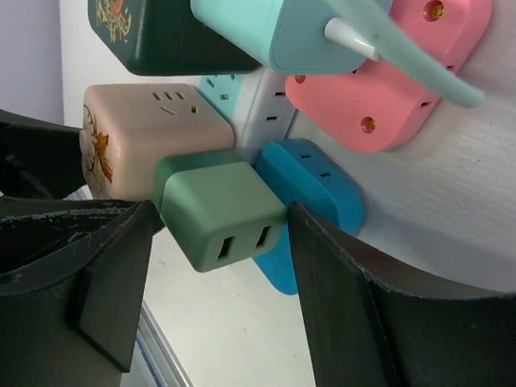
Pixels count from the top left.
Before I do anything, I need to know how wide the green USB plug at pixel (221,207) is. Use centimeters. 4.5 cm
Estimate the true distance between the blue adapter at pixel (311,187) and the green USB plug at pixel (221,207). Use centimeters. 4.1 cm
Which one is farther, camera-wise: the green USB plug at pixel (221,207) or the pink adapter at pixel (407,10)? the green USB plug
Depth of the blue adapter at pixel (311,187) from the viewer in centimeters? 15.6 cm
